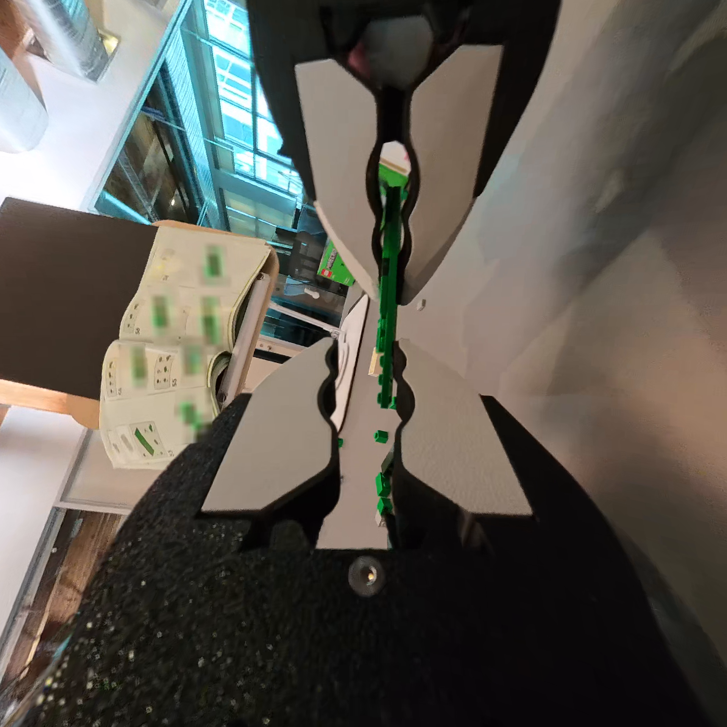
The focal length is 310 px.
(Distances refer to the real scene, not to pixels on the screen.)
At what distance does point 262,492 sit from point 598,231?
0.159 metres

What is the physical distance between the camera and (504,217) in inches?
7.67

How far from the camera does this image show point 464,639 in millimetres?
43

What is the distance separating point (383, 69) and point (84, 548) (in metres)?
4.659

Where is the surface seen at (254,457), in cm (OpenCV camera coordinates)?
(-2.6, 2.3, 7.4)

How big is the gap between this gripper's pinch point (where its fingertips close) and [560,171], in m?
0.137

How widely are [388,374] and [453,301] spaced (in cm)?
12.4

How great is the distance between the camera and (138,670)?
40 mm

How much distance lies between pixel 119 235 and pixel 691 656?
690mm

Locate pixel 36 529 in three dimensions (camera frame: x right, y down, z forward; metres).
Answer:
(-3.119, 1.582, 2.913)

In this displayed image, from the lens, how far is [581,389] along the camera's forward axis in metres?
0.117

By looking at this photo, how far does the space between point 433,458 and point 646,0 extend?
22.4cm

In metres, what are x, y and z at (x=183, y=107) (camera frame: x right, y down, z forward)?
(-2.254, -3.209, 3.827)

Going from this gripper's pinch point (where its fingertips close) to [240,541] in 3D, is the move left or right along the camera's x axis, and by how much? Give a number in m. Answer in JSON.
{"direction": "left", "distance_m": 0.024}

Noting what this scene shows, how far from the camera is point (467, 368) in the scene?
188 millimetres

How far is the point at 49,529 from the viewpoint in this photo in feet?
9.749

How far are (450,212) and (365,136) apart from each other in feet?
0.135

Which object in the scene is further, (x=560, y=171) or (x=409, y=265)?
(x=560, y=171)

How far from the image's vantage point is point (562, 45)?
0.609ft

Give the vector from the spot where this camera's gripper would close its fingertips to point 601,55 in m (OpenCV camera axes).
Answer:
(0.119, -0.145, 0.009)

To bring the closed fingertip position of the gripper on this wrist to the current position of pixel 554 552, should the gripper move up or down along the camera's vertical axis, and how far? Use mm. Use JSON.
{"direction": "down", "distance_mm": 44}

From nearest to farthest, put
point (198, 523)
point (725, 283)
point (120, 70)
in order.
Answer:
point (198, 523), point (725, 283), point (120, 70)

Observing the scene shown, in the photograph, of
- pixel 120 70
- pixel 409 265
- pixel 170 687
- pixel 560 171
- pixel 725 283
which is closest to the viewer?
pixel 170 687

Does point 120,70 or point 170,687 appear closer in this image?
point 170,687

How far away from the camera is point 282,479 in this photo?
0.226 ft

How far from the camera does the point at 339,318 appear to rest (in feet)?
13.713

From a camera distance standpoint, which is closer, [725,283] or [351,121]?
[725,283]
